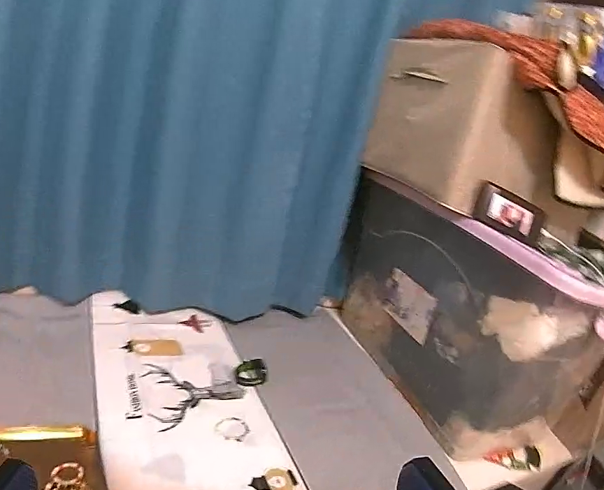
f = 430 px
how far away is pixel (351, 433) from the camera in this shot
Around 76.6 centimetres.
What is the depth value of pixel (107, 31)?
Around 72.3 centimetres.
How far off is pixel (107, 31) from pixel (351, 433)?
Around 92.4 centimetres.
Report the point-to-point distance between pixel (196, 305) and pixel (340, 96).
Around 60.2 centimetres.
